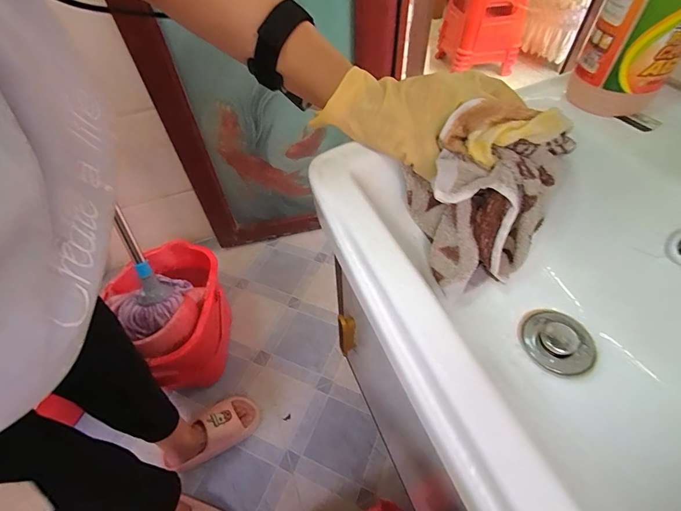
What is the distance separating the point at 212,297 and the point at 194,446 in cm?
38.3

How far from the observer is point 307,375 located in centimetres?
108.7

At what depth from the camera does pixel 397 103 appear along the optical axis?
288mm

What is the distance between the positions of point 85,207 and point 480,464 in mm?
271

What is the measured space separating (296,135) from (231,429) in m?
0.87

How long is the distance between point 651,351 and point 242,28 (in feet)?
1.44

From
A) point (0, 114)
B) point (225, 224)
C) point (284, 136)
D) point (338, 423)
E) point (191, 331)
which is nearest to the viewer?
point (0, 114)

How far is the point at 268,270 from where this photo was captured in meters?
1.34

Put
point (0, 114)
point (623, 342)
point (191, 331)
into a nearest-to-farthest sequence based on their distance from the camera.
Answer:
point (0, 114)
point (623, 342)
point (191, 331)

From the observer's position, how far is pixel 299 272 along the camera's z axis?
1.32 m

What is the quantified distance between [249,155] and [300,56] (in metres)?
0.88

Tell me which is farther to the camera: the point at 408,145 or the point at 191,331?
the point at 191,331

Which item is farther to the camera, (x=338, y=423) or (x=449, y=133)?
(x=338, y=423)

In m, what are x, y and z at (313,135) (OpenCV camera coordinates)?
(-0.089, -0.395, 1.158)

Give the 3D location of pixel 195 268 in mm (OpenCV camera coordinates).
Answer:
(-447, 40, 1086)

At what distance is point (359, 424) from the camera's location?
995 mm

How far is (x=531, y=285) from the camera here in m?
0.36

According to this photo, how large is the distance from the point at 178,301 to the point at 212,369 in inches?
12.08

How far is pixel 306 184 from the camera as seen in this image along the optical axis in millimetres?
1252

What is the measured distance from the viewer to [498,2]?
2.12 meters

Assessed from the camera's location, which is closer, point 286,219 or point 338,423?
point 338,423

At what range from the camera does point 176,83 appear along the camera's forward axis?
2.879 ft

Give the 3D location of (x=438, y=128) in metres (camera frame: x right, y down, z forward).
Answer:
(0.079, -0.102, 0.284)
